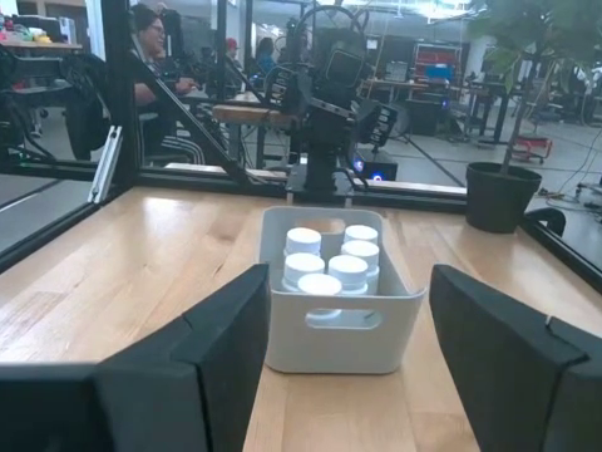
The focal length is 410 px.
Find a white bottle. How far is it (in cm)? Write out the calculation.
Pixel: (348, 268)
Edge pixels: (331, 275), (366, 275)
Size in pixels = 366 - 331 = 35 px
Actual size ≈ 3.2 cm
Distance = focal length × actual size / size in pixels = 410 × 3.2 / 35 = 37.5 cm
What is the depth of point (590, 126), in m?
4.315
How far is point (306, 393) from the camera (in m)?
0.320
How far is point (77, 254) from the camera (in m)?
0.500
